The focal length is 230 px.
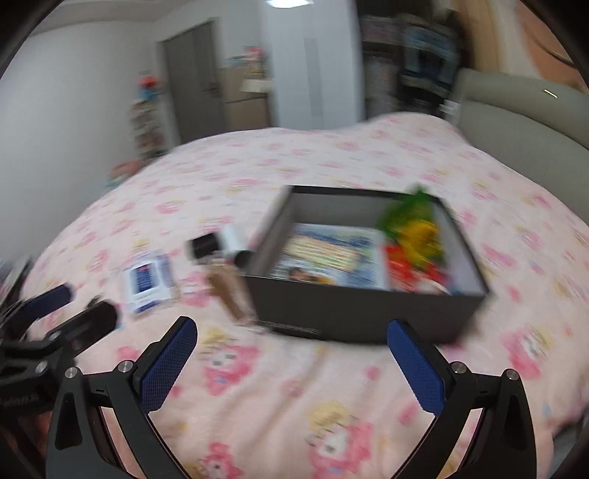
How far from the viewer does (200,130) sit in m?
2.478

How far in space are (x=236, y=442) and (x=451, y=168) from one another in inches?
32.58

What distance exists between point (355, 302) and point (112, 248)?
58.2 centimetres

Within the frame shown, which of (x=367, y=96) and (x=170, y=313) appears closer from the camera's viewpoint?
(x=170, y=313)

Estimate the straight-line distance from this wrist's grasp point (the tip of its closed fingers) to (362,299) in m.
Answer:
0.108

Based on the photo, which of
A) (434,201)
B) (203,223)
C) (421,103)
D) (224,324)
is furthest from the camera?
(421,103)

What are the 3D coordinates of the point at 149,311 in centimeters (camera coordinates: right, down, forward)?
(-23.9, 10.0, 31.8)

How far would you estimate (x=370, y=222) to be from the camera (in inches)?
15.63

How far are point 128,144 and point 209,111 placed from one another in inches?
42.36

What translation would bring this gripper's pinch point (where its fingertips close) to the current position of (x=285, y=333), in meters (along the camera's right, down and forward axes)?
(-0.009, 0.072, 0.161)

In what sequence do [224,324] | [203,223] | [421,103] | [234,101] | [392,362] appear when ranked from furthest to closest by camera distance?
[234,101], [421,103], [203,223], [224,324], [392,362]

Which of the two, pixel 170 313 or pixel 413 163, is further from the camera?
pixel 413 163

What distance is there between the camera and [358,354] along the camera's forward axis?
10.07 inches

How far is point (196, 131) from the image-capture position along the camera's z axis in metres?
2.494

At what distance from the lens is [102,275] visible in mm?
382

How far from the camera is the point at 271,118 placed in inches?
74.61

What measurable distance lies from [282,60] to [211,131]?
1396mm

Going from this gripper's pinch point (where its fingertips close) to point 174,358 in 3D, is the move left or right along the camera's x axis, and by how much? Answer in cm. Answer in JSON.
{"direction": "left", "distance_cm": 5.1}

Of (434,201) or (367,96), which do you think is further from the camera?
(367,96)

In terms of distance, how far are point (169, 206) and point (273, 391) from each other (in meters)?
0.584

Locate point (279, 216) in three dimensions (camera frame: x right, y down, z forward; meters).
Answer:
(-0.020, -0.058, 0.364)

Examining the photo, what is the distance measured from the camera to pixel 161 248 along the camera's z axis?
1.459ft

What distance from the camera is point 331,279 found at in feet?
1.006

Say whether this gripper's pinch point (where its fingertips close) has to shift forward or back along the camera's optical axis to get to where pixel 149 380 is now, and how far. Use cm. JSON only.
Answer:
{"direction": "back", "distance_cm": 7.0}

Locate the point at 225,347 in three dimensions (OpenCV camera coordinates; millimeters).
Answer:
(-88, 126, 273)

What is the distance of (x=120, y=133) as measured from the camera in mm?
1698

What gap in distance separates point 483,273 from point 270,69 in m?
2.143
